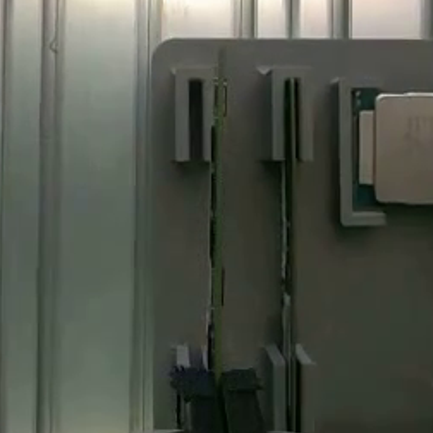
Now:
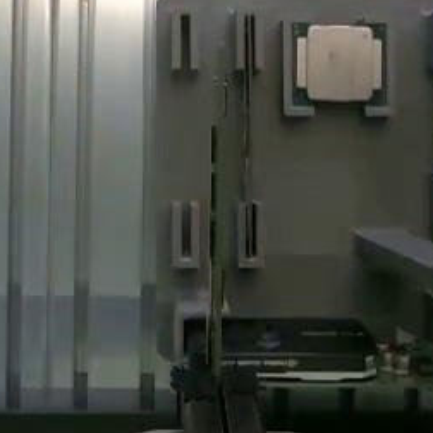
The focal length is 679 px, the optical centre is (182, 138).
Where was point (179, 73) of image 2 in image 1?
[187, 164]
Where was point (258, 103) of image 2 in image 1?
[301, 204]
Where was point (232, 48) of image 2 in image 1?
[266, 127]
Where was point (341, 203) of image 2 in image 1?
[419, 347]
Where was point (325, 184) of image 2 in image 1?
[397, 320]
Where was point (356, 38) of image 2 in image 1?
out of view
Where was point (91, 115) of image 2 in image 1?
[59, 218]
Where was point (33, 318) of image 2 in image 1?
out of view
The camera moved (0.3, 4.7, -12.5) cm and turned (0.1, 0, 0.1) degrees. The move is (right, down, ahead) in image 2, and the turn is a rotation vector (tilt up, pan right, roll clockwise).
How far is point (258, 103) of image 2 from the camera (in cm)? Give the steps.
Match in image 1: (301, 204)
Lens distortion: small
With the camera's turn undone = (301, 204) rotated by (-0.1, 0, -0.1) degrees = (301, 205)
Disparity in y = 205 - 103 = 102 px
Pixels from centre = 205 - 138 = 67 px
Depth = (focal length × move down - pixels from centre × move ahead) / disparity = (679 × 4.7 - 67 × (-12.5)) / 102 = (3191.3 - (-837.5)) / 102 = 4028.8 / 102 = 39.5 cm
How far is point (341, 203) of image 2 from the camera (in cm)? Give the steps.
Match in image 1: (419, 347)
Lens distortion: small
With the camera's turn undone = (419, 347) rotated by (-0.1, 0, -0.1) degrees = (419, 348)
Disparity in y = 348 - 203 = 145 px
Pixels from centre = 348 - 138 = 210 px
Depth = (focal length × move down - pixels from centre × move ahead) / disparity = (679 × 4.7 - 210 × (-12.5)) / 145 = (3191.3 - (-2625)) / 145 = 5816.3 / 145 = 40.1 cm
